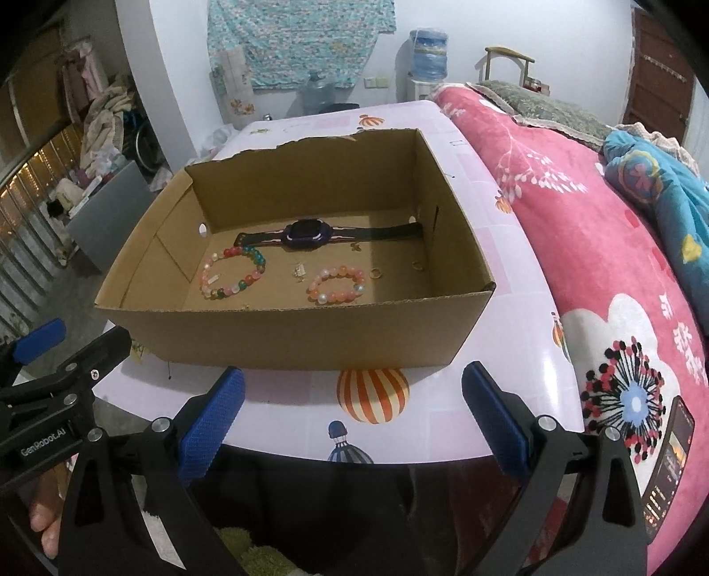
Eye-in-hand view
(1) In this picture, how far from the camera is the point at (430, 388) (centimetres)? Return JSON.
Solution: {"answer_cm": 21.0}
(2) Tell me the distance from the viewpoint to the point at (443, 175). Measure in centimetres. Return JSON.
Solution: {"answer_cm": 19.2}
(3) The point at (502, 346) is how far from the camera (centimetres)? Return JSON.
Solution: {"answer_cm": 21.4}
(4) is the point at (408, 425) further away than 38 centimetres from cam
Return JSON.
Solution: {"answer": false}
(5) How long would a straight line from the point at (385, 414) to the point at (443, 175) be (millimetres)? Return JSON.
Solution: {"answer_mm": 195}
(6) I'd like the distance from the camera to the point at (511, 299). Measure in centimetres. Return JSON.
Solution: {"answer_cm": 23.7}
